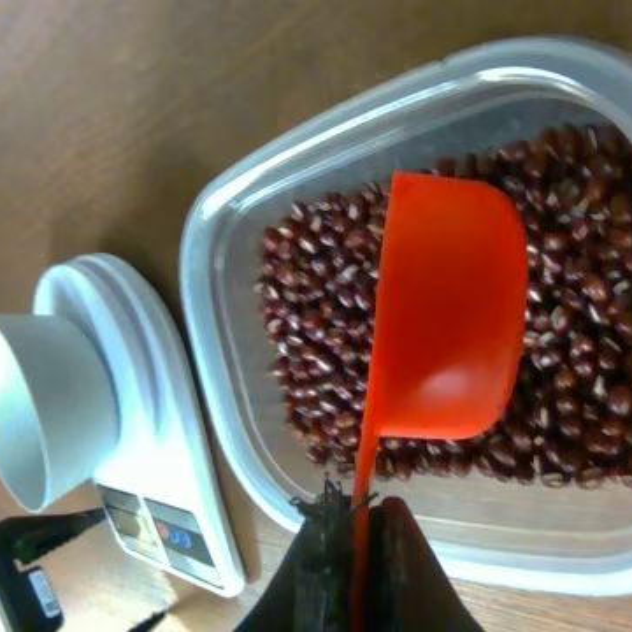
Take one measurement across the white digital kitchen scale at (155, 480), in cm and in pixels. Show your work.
Real size: about 22.0 cm
Opposite edges: (83, 257), (198, 585)
Size in pixels = sqrt((198 - 83)^2 + (585 - 257)^2) = 348 px
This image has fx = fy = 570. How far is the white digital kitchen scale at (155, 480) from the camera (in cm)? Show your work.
Depth = focal length * real size / size in pixels = 570 * 22.0 / 348 = 36.0 cm
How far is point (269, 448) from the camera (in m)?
0.198
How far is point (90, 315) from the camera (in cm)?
33.2
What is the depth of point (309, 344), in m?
0.191
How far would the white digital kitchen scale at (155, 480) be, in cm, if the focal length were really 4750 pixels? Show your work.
Depth = focal length * real size / size in pixels = 4750 * 22.0 / 348 = 300.3 cm
